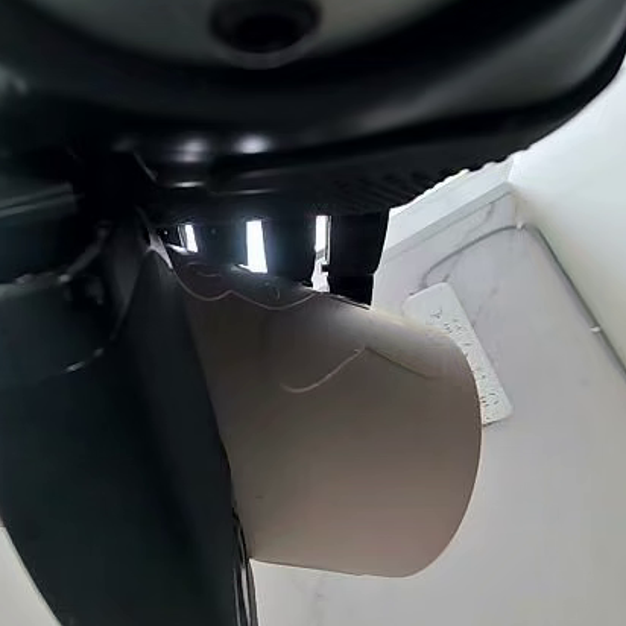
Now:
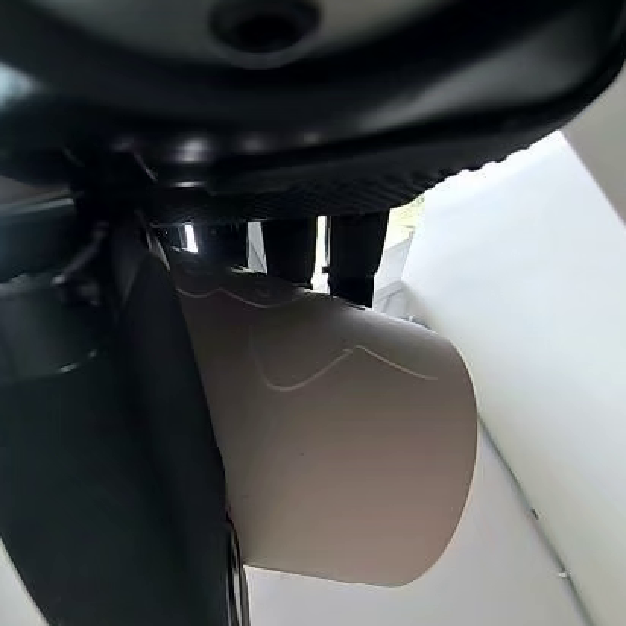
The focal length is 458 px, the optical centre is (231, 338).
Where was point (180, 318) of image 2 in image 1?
on the gripper
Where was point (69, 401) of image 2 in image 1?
on the gripper
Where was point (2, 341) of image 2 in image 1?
on the gripper
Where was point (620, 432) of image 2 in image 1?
out of view
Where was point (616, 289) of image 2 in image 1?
out of view
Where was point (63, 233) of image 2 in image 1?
on the gripper
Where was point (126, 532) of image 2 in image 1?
on the gripper
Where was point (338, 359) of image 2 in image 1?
moved
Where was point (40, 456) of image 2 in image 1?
on the gripper
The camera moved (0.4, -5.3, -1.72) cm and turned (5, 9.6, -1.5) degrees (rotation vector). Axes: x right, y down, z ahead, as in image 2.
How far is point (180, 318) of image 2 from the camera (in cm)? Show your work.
In image 1: it moves with the camera, so can't triangulate
Estimated depth: about 8.3 cm
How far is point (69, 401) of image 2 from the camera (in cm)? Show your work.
In image 1: it moves with the camera, so can't triangulate
Estimated depth: about 6.6 cm
